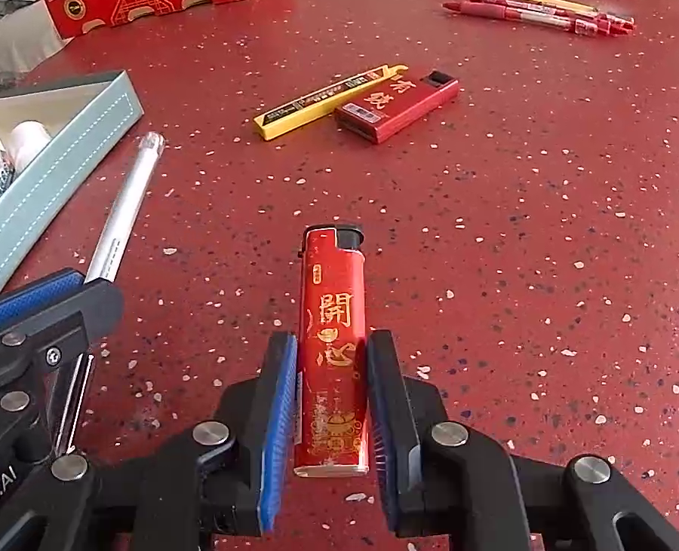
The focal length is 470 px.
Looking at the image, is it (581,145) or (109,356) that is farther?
(581,145)

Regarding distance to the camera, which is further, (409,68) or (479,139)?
(409,68)

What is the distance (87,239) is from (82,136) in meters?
0.07

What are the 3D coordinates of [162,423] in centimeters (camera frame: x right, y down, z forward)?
(-6.0, 5.2, 14.7)

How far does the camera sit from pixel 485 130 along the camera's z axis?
22.6 cm

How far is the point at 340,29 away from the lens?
1.111 ft

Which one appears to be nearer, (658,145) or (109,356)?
(109,356)

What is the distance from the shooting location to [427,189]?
202 mm

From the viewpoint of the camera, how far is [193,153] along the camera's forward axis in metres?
0.25

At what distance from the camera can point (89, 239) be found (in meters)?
0.21

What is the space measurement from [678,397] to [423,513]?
11.4 cm

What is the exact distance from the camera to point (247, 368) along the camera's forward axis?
6.23 inches

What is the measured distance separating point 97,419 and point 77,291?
54 mm

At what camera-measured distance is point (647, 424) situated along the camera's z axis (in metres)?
0.12

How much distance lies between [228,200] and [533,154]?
0.496ft

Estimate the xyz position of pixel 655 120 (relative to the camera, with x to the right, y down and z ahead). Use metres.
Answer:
(0.186, -0.085, 0.214)

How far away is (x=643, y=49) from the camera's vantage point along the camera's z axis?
0.27 meters

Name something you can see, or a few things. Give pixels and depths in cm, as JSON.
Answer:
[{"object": "red lighter", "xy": [330, 336], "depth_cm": 12.6}]
